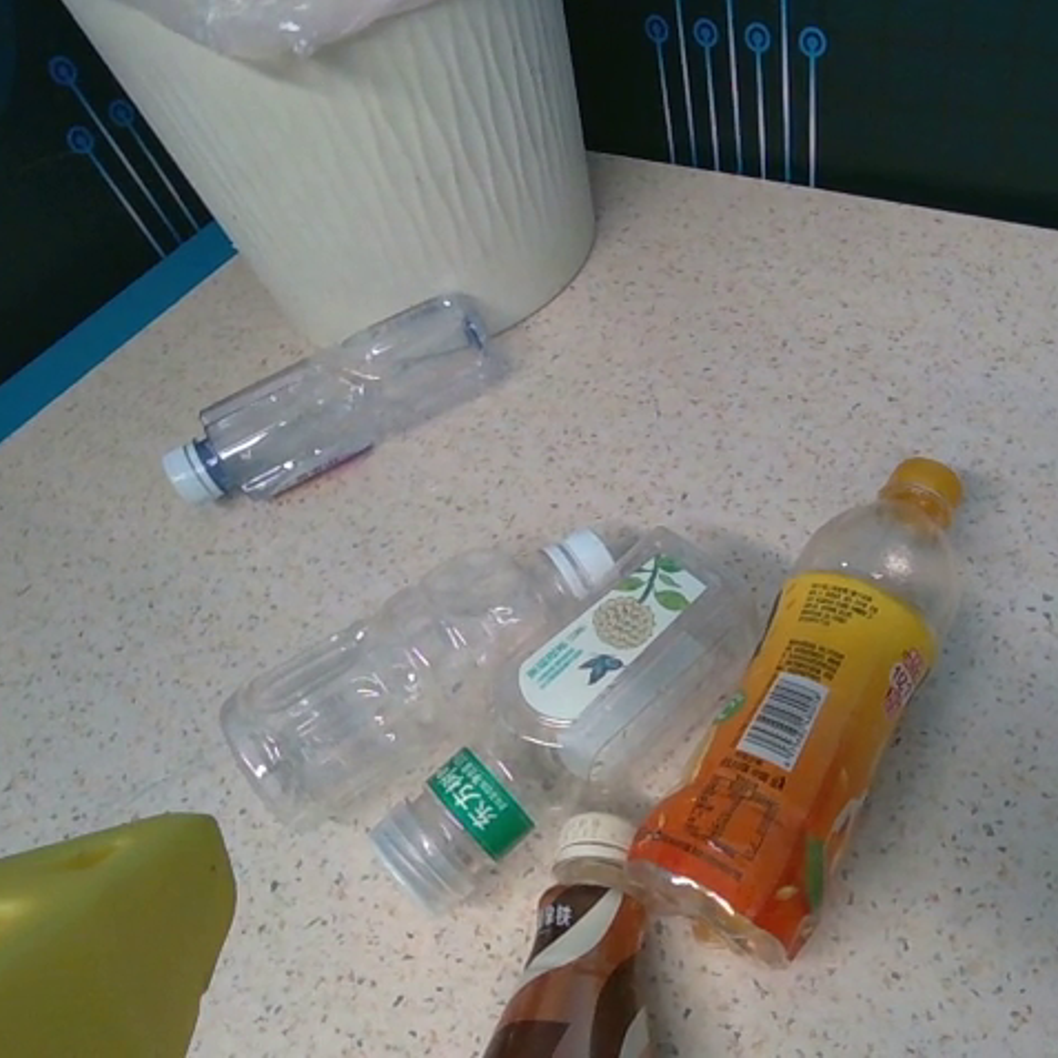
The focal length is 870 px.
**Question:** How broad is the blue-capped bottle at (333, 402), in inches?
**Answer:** 2.2 in.

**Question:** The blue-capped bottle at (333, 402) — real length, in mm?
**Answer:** 183 mm.

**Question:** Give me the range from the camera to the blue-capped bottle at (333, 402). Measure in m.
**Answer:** 0.461 m.

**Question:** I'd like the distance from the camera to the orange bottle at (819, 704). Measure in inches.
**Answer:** 11.3 in.

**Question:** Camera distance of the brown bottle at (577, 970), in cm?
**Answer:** 26.6 cm.

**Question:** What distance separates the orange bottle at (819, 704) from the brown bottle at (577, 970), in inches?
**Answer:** 4.4 in.

